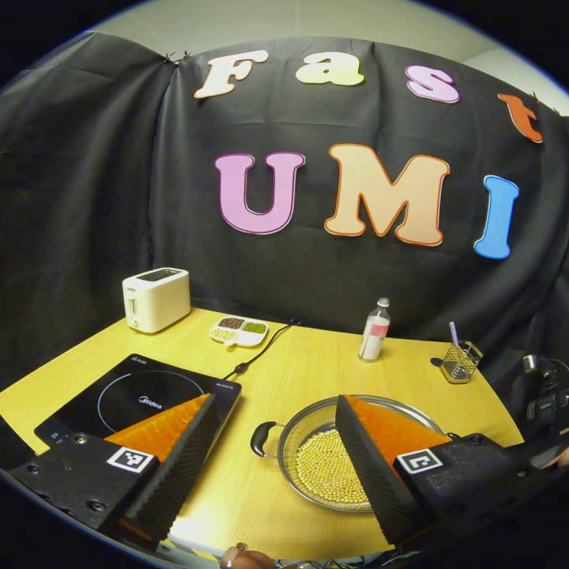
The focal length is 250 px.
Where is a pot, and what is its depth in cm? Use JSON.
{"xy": [312, 421], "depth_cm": 33.1}
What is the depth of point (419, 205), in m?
0.59
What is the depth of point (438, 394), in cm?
46.4
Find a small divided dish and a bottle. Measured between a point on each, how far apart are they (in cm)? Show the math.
Small divided dish: at (245, 330), depth ≈ 70.9 cm
Bottle: at (378, 318), depth ≈ 57.7 cm
Gap in the image plane ≈ 34.1 cm
Depth gap = 70.9 - 57.7 = 13.2 cm
Straight-line distance = √(gap in the image plane² + depth gap²) = √(34.1² + 13.2²) = 36.6 cm
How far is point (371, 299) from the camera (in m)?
0.73
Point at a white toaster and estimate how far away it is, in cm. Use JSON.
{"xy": [157, 289], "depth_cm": 63.7}
